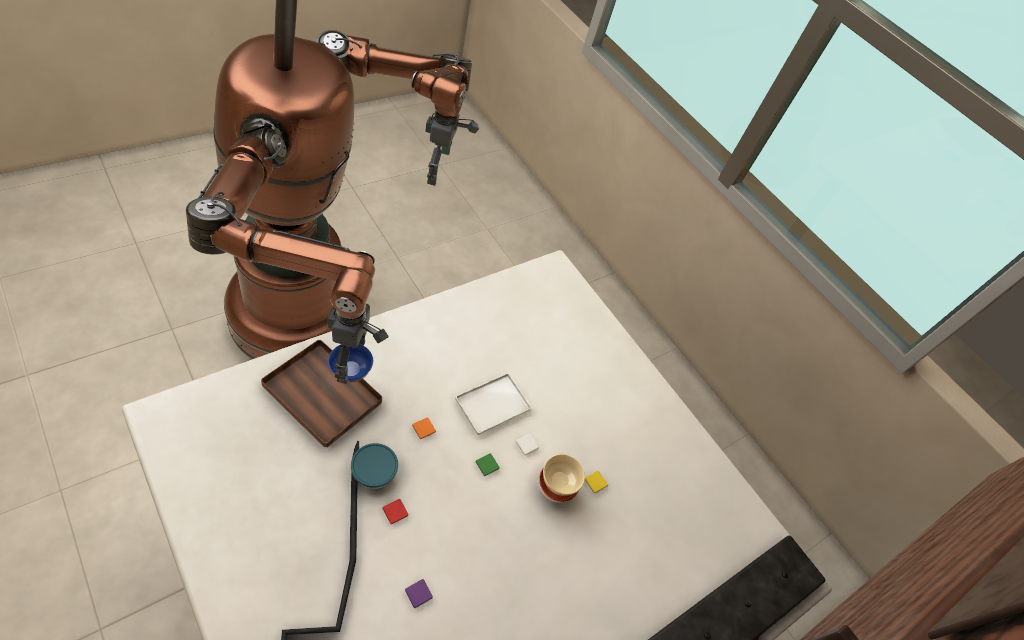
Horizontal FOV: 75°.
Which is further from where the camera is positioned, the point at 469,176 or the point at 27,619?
the point at 469,176

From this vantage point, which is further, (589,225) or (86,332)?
(589,225)

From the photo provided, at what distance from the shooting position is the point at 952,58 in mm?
1840

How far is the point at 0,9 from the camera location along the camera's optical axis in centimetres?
250.1

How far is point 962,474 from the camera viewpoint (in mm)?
2167

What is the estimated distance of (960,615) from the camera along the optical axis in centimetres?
82.4

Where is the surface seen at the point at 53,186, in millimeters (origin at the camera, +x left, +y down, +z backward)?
(2046, -596, -2984)

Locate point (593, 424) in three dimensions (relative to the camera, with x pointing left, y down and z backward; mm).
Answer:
(-234, 300, -1920)

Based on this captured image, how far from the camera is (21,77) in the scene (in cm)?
271.5

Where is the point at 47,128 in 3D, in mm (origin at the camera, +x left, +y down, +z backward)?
(2031, -838, -2924)

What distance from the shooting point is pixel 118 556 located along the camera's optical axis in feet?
7.094

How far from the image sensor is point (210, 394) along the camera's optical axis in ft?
5.719

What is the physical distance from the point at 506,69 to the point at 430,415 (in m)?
2.346

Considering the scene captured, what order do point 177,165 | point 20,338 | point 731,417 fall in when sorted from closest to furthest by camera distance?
point 20,338 → point 731,417 → point 177,165

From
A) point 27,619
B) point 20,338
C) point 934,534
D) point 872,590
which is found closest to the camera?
point 872,590

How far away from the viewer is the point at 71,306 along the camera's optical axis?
2.654m

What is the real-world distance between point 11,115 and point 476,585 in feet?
9.132

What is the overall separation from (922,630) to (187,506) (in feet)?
4.870

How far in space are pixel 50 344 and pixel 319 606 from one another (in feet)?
5.818

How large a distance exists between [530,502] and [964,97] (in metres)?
1.572

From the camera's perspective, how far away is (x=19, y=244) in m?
2.774

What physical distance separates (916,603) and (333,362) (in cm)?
130.6

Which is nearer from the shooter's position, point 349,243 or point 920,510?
point 920,510
